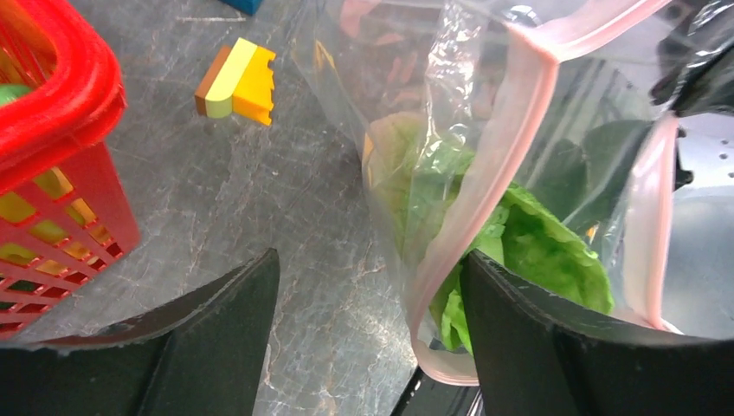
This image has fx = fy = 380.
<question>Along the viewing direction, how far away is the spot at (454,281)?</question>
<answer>I'd estimate 6 inches.</answer>
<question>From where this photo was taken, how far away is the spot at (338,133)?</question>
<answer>16 inches from the camera.</answer>
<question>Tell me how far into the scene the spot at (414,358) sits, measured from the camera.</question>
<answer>Roughly 14 inches.</answer>
